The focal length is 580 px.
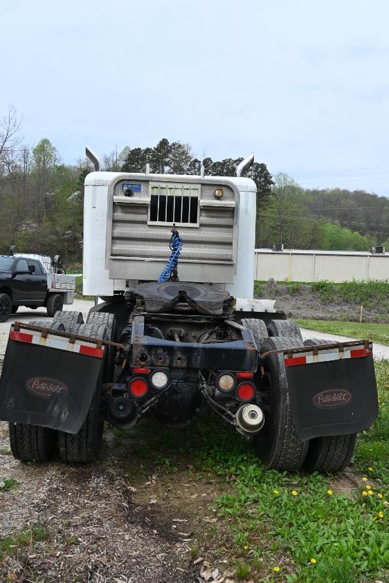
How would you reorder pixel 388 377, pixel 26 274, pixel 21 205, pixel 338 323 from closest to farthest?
pixel 388 377, pixel 26 274, pixel 338 323, pixel 21 205

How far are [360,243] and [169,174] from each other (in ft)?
244

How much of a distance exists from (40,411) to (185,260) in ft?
9.52

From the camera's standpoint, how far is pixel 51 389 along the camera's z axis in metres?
3.97

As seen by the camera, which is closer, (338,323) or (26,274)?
(26,274)

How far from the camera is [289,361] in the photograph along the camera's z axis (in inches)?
159

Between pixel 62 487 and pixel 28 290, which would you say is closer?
pixel 62 487

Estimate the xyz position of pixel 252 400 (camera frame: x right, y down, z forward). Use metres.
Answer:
(0.42, 0.80, 4.26)

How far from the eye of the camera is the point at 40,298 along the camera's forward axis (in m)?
17.8

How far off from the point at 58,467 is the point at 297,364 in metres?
1.96

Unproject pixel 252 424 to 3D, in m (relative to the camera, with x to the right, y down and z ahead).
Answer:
(0.41, 0.94, 4.09)

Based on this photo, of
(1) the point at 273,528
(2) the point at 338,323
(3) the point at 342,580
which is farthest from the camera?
(2) the point at 338,323

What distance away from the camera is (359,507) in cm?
393

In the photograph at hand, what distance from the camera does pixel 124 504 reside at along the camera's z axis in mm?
3955

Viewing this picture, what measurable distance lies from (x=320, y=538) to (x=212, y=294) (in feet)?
8.30

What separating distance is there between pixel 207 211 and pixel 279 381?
2811 millimetres

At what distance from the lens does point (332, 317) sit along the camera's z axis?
28.5 metres

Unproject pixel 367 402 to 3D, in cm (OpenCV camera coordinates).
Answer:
(122, 78, 409)

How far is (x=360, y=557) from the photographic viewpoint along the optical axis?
3272 mm

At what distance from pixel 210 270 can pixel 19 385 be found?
302 cm

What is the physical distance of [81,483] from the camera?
4.19m

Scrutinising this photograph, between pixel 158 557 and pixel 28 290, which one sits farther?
pixel 28 290

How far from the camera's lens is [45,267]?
61.5 feet
